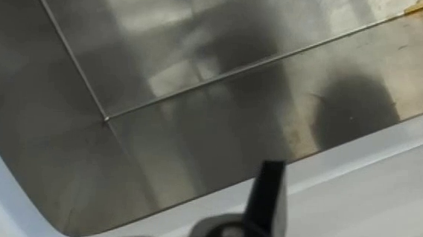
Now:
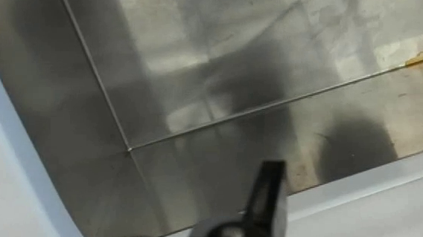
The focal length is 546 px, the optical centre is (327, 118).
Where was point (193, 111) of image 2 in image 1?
[179, 72]
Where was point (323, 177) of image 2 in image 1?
[321, 144]
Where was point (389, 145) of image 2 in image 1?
[391, 104]
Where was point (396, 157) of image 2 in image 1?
[399, 118]
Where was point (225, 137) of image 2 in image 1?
[214, 99]
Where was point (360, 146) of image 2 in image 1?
[359, 107]
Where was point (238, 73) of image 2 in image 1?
[221, 30]
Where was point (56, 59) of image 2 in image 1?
[13, 21]
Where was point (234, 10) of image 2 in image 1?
out of view
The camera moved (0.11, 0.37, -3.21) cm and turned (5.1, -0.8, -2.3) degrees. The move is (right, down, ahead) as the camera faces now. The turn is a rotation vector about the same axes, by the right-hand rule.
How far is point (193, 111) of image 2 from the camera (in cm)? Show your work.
Same point in image 1: (179, 72)
Lens distortion: small
Corrected for the turn = (179, 72) rotated by (-5.1, 0.8, 2.3) degrees = (189, 115)
Parallax in x = 189 - 193 = -4 px, too small to triangulate
Depth ≈ 41.2 cm
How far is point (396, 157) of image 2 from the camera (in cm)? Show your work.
Same point in image 1: (399, 118)
Lens distortion: small
Corrected for the turn = (399, 118) rotated by (-5.1, 0.8, 2.3) degrees = (406, 170)
Parallax in y = 170 - 157 = 13 px
Pixels from centre = 170 - 118 = 52 px
Depth = (focal length × move down - pixels from centre × move ahead) / parallax = (546 × 0.37 - 52 × (-3.21)) / 13 = (202.02 - (-166.92)) / 13 = 368.94 / 13 = 28.4 cm
